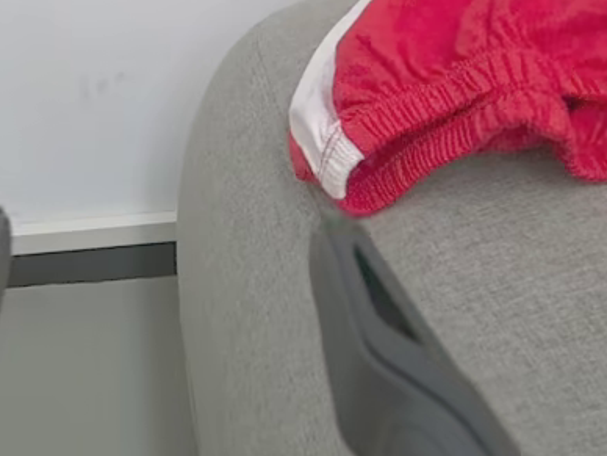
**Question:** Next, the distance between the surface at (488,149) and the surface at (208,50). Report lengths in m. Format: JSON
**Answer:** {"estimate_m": 0.350}

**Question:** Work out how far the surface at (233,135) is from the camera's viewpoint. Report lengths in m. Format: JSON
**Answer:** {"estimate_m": 0.369}

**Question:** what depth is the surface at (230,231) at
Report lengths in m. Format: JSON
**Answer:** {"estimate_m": 0.342}

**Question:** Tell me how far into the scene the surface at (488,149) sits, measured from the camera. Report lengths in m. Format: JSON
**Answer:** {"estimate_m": 0.274}

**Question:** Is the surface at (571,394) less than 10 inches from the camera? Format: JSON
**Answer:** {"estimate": true}

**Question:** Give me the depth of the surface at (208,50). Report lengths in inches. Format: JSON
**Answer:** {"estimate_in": 22.7}

